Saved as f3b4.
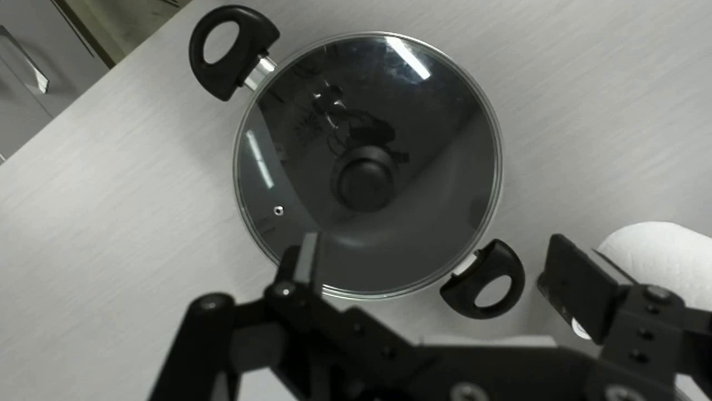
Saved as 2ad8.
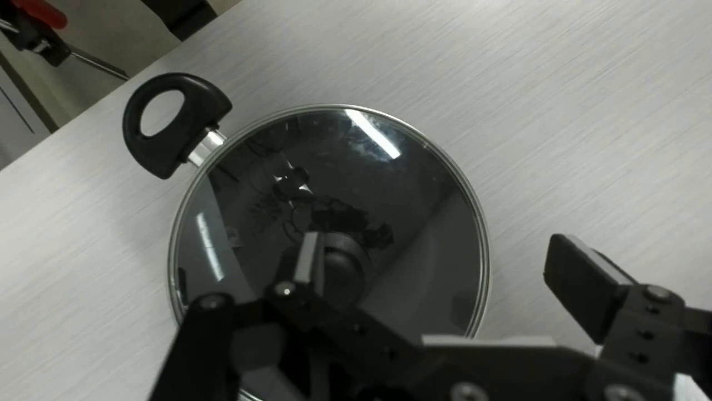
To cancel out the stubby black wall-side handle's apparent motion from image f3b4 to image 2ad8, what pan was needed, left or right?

Left.

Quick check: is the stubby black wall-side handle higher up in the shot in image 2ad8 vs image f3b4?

Yes.

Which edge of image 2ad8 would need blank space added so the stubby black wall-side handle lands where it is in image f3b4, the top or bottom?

Top.

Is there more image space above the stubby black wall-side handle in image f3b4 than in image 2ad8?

Yes.

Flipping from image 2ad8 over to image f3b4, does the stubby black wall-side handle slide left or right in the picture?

Right.

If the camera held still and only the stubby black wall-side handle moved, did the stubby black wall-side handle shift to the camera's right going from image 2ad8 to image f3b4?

Yes.

